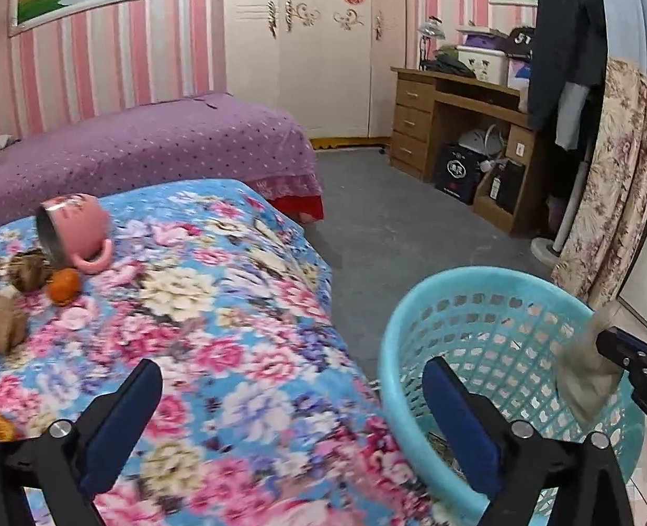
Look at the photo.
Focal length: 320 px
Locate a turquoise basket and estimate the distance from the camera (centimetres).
(389, 358), 19.7 cm

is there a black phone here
No

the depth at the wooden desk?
It's roughly 178.5 cm from the lens.

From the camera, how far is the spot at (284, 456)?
I'd say 14.4 cm.

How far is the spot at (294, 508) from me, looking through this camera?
Its depth is about 12.2 cm.

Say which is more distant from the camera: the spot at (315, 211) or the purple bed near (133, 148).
The spot at (315, 211) is more distant.

